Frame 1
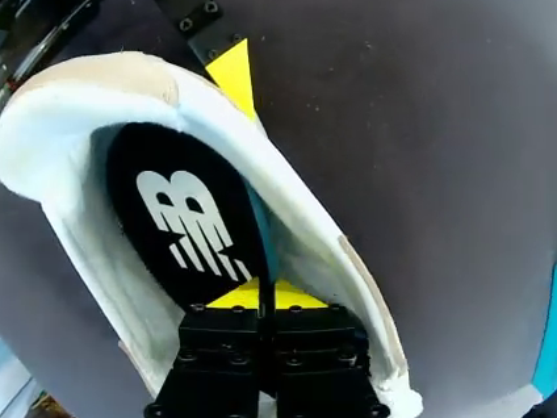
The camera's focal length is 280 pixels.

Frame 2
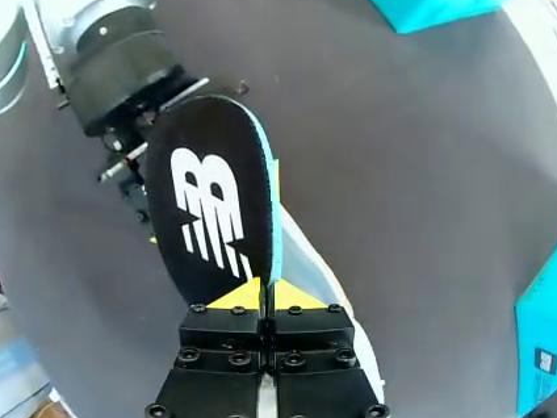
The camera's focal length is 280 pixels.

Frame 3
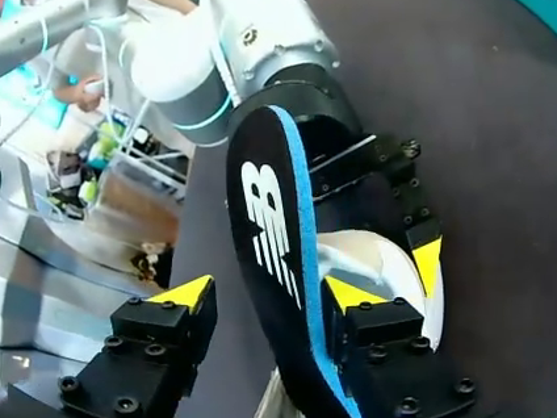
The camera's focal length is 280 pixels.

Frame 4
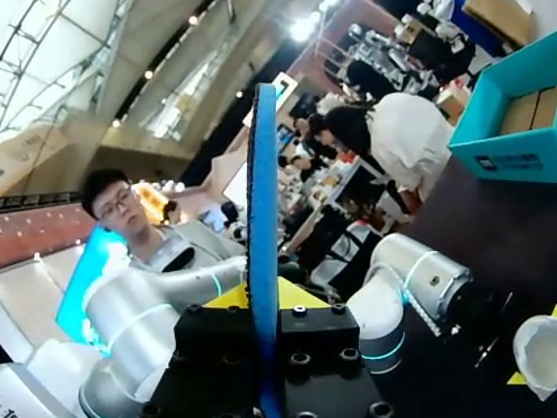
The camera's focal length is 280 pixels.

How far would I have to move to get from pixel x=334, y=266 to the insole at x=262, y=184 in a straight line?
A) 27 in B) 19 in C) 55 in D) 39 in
C
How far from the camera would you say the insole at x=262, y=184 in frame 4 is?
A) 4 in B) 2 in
A
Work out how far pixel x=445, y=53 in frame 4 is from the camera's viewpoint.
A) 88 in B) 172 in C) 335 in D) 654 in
A
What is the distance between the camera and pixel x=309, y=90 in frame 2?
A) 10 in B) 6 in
A
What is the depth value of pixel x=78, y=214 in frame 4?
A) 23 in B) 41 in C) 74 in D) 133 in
D
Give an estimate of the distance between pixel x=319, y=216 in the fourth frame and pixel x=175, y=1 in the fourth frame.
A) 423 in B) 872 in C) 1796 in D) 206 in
D
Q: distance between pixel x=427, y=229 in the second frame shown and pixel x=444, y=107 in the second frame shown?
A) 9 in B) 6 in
B
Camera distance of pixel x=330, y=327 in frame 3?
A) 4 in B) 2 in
A
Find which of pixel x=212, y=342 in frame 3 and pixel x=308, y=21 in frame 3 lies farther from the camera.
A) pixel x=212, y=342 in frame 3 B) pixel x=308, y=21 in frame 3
A
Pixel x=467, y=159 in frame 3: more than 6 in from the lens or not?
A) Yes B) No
A
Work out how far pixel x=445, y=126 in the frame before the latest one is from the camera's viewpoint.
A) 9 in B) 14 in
A
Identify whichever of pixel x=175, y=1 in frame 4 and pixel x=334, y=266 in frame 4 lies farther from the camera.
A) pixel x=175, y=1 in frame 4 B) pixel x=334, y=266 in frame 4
A
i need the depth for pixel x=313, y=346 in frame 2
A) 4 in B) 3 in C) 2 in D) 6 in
B
